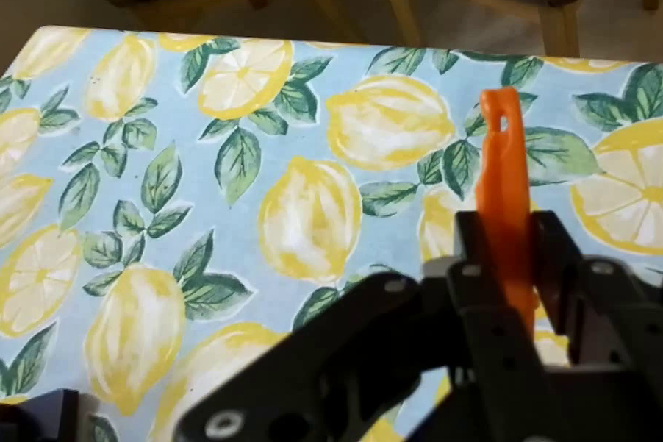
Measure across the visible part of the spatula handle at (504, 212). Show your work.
Actual span ~ 1.6 cm
Endpoints: (478, 215), (530, 211)
Span in the image = sqrt((530 - 478)**2 + (215 - 211)**2) = 52 px
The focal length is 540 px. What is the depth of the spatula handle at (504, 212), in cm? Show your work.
Distance from the camera = focal length * actual span / span in the image = 540 * 1.6 / 52 = 16.6 cm
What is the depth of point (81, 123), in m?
0.43
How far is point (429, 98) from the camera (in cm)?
33.5
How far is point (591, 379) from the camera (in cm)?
9.4
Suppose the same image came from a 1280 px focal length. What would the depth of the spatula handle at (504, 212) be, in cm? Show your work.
Distance from the camera = focal length * actual span / span in the image = 1280 * 1.6 / 52 = 39.4 cm
